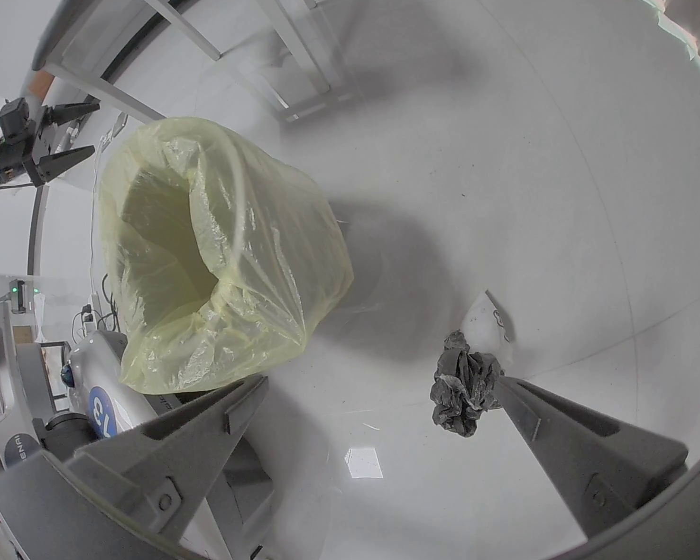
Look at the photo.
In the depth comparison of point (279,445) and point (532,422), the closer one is point (532,422).
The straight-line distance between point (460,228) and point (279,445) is 52.7 cm.
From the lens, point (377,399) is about 38.0 cm away.
